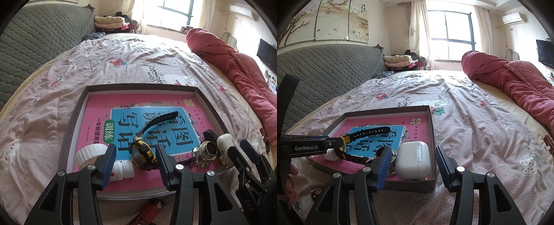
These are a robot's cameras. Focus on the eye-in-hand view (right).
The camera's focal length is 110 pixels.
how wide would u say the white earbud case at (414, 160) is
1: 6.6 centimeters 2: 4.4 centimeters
2: 4.4 centimeters
